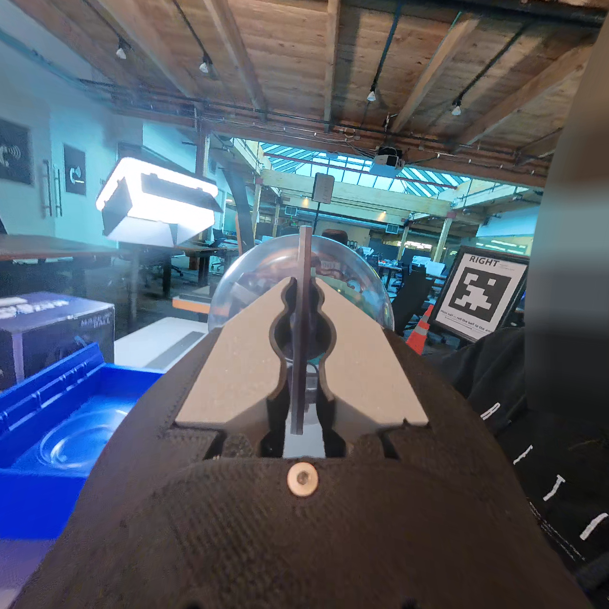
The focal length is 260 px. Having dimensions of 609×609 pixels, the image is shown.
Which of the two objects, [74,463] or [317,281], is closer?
[317,281]

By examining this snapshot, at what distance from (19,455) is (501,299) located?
1124 mm

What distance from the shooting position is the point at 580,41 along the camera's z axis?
2513 millimetres

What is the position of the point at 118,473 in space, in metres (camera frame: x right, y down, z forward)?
(-0.039, 0.036, 0.054)

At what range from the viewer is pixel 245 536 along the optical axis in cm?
4.3

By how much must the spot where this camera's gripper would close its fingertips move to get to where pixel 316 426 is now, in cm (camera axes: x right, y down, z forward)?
(2.4, 26.4, 37.0)

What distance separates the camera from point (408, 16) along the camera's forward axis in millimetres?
2608

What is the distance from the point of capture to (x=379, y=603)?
3.7 centimetres

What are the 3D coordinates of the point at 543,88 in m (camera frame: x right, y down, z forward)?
(2.720, -2.467, 2.912)

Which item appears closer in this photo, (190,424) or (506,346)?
(190,424)

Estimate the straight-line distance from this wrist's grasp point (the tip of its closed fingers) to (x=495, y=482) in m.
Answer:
0.119

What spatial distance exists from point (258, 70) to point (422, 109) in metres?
2.663

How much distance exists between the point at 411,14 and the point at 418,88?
91.5 centimetres

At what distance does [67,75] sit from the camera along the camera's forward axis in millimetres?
3910

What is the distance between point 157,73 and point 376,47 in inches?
147.36

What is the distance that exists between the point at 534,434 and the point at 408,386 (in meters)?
0.404

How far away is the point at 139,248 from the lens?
0.805m

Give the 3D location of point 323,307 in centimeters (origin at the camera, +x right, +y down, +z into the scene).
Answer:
(0.8, 0.1, 10.8)

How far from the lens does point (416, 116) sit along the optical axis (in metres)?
4.336

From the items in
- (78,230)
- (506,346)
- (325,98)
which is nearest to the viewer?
(506,346)

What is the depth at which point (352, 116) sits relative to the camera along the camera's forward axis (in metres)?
4.736

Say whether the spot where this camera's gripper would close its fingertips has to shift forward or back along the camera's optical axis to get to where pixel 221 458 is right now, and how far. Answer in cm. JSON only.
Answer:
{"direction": "back", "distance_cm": 9.4}

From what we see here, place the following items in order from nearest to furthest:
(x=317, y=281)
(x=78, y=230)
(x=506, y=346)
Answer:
1. (x=317, y=281)
2. (x=506, y=346)
3. (x=78, y=230)

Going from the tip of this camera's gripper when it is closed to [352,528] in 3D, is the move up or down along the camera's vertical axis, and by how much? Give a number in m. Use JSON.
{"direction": "down", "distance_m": 0.053}

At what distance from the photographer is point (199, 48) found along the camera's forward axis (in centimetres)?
362.4

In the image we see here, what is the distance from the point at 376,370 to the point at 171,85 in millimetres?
6560
